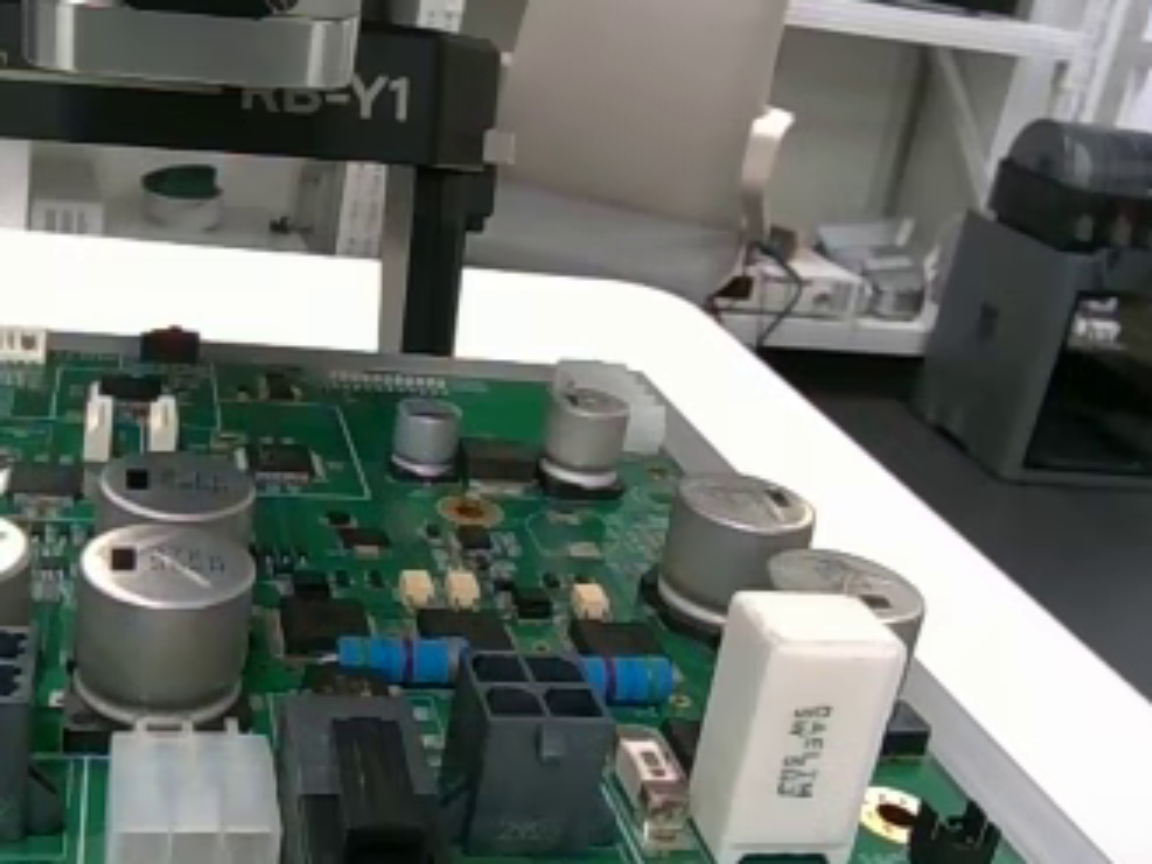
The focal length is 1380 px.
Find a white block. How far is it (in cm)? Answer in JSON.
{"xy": [796, 718], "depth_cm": 12.6}
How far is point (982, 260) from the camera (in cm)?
287.8
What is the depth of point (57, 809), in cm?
12.2
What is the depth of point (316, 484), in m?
0.200
